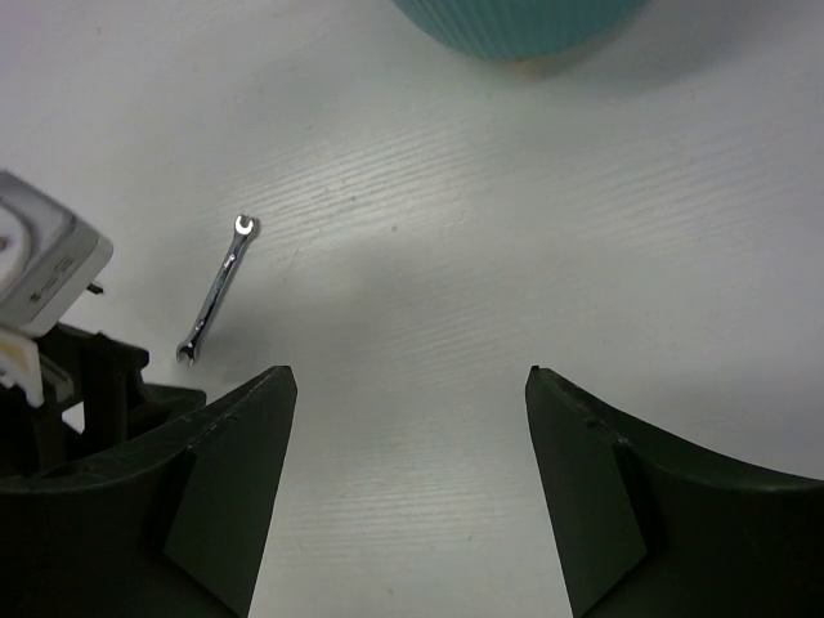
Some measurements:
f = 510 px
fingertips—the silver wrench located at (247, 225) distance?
19.5cm
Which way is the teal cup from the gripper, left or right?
right
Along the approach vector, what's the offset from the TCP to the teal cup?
12.6cm
